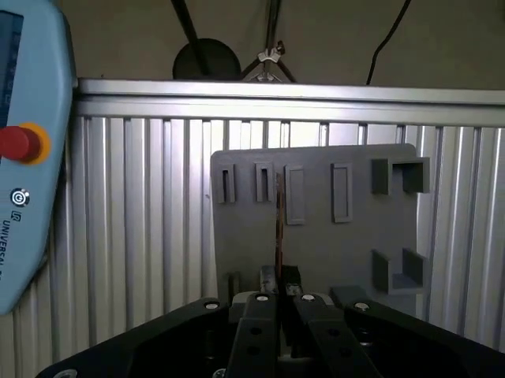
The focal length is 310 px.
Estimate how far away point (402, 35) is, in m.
1.175
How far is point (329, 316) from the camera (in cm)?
10.3
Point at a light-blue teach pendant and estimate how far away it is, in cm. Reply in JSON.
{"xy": [23, 157], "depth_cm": 25.6}
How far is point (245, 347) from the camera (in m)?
0.084
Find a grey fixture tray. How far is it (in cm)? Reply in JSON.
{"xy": [331, 253], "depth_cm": 31.7}
